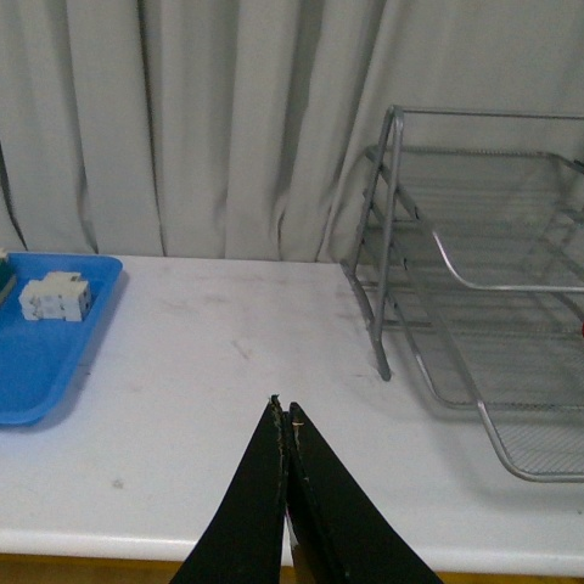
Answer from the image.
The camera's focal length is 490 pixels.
Is the white blocky component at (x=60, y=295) more or less of a hazard to an arm working on the right side of the view than to one on the left?
1. less
2. more

1. less

Suppose the right side of the image were blacked out. Would the white blocky component be hidden?
1. no
2. yes

1. no

